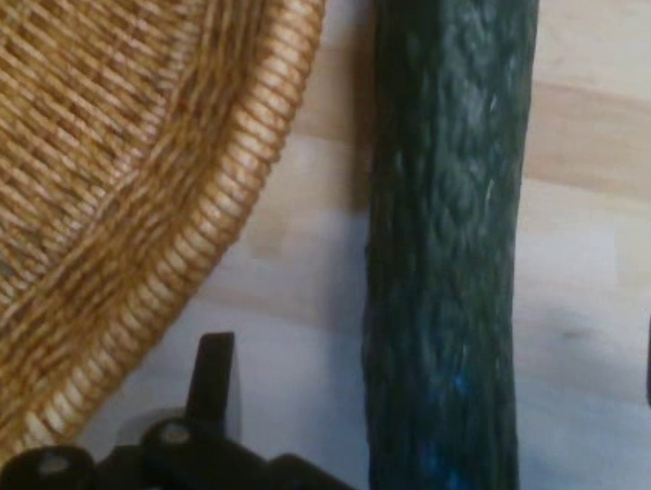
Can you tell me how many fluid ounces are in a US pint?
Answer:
There are 16 US fluid ounces in a US pint.
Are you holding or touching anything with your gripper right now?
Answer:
No, I don't appear to be holding anything in my gripper.
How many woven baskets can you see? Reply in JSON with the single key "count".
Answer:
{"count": 1}
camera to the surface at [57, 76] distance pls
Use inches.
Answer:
Roughly 9.6 inches
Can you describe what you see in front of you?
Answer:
I see a long dark green cucumber lying on a pale wooden surface, with a brown woven basket to its left. Part of my black gripper shows at the bottom of the view.
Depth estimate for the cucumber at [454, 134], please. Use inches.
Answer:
Roughly 7.9 inches
